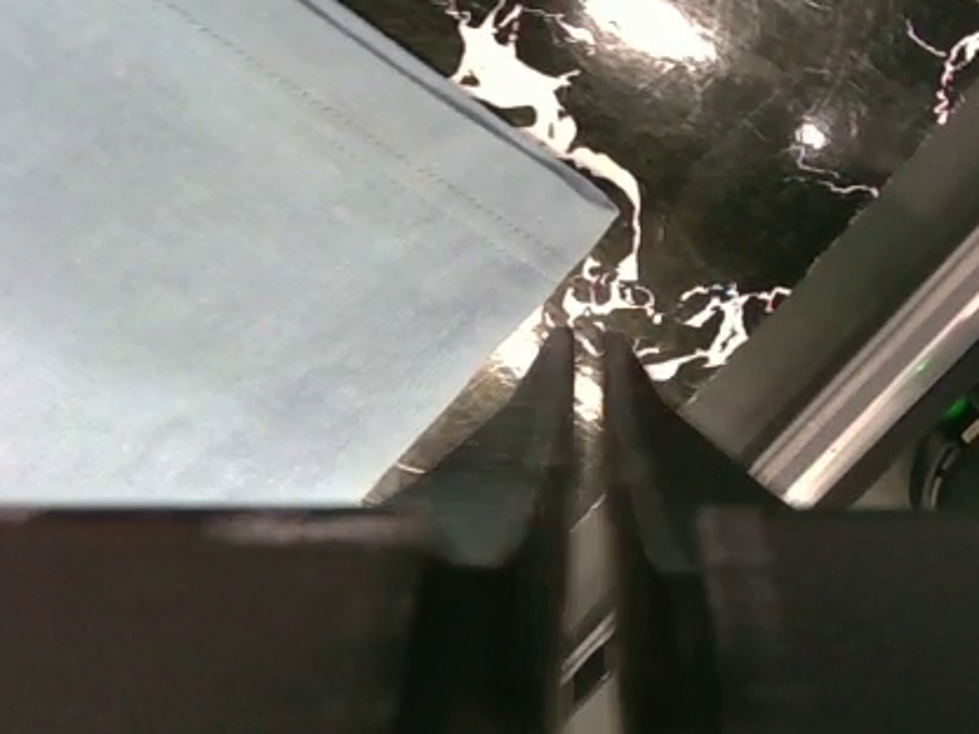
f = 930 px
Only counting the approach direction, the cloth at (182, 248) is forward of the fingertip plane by 6 cm.
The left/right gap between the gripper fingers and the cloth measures 10 cm left.
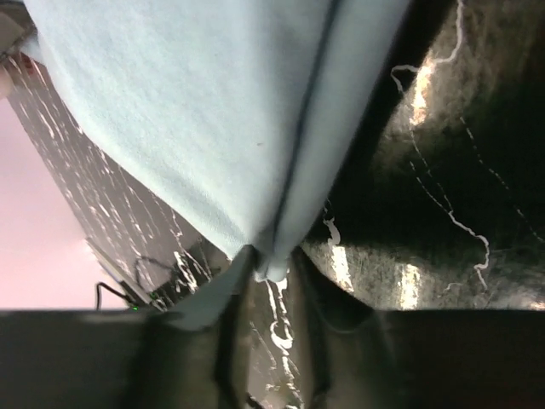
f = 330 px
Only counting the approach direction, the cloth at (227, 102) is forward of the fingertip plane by 3 cm.
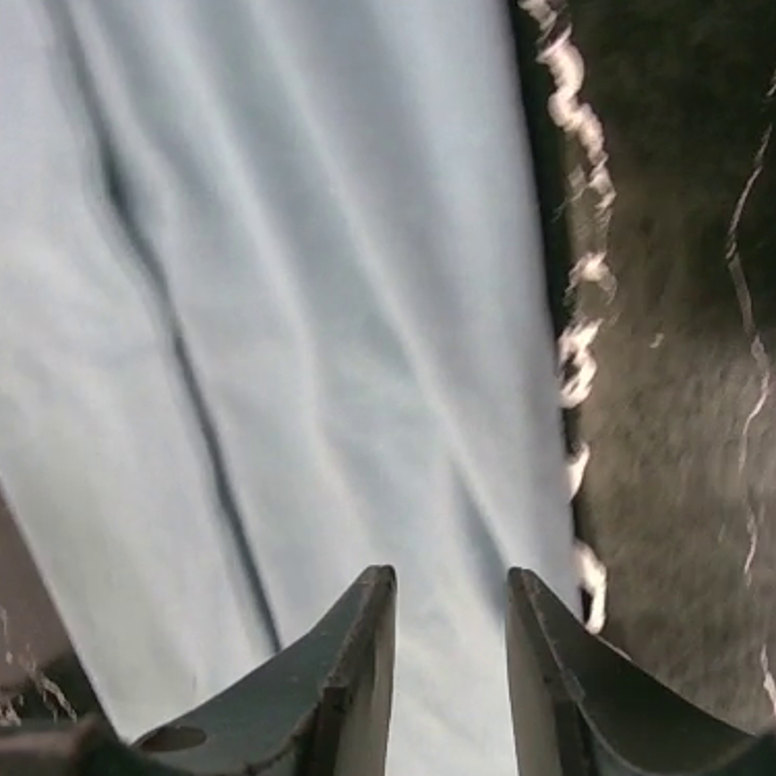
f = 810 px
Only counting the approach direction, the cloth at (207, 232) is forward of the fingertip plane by 12 cm.
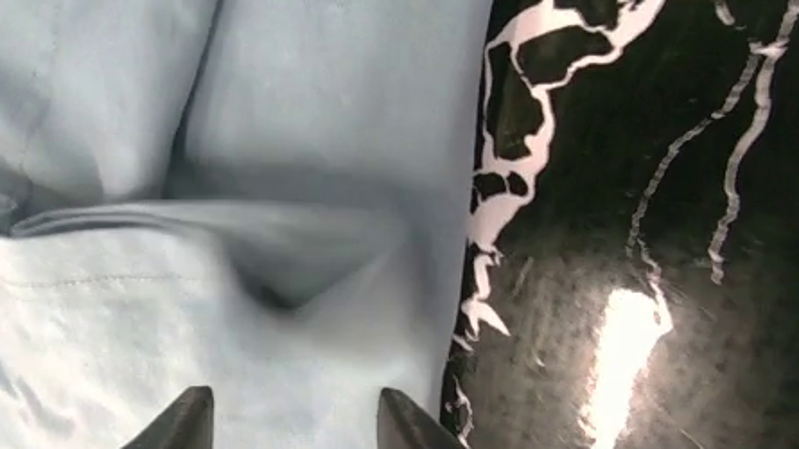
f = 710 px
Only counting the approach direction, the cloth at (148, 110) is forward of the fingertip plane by 8 cm.
